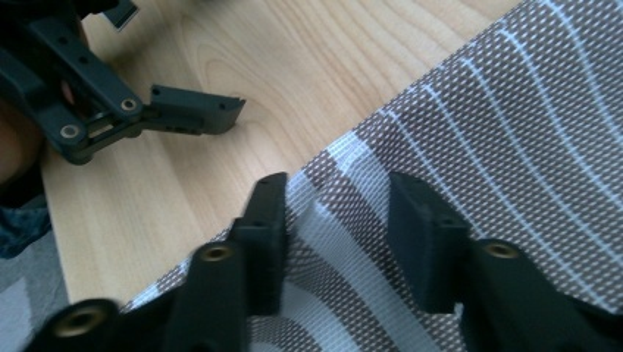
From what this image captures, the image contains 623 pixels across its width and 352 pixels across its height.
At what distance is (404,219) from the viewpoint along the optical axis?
0.276 ft

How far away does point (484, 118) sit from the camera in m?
0.097

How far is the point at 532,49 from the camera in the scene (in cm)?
10.9

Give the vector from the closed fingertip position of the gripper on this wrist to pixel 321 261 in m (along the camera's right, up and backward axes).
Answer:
(-0.006, -0.020, 0.015)

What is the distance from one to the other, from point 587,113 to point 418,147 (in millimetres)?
48

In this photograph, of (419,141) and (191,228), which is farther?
(191,228)

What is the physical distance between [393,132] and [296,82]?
0.082 m

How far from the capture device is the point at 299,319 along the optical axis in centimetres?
9.9

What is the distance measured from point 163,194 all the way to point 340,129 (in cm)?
9.7

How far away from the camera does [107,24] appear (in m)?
0.229

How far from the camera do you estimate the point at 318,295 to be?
99mm

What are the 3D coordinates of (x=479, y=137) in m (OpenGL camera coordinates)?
(0.050, 0.012, -0.095)

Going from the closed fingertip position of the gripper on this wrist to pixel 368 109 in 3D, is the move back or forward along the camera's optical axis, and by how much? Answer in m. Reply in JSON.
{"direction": "forward", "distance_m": 0.035}

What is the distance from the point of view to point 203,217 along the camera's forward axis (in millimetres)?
155

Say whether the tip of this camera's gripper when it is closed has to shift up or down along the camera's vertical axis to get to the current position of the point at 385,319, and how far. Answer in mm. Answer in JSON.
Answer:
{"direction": "down", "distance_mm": 36}

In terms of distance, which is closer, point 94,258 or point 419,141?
point 419,141

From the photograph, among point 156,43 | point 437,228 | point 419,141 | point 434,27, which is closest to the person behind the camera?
point 437,228

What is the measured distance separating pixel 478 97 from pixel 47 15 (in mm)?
168

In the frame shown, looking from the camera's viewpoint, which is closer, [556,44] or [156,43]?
[556,44]

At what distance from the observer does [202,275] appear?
0.198 ft

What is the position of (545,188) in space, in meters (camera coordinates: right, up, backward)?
(0.068, -0.004, -0.092)

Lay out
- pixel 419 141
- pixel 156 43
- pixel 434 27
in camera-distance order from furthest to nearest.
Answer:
pixel 156 43 → pixel 434 27 → pixel 419 141

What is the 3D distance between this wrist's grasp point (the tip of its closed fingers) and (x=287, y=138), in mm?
54

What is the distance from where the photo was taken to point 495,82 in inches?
4.32

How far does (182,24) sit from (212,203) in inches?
4.99

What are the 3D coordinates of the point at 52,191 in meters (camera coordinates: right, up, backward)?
(-0.154, -0.009, -0.189)
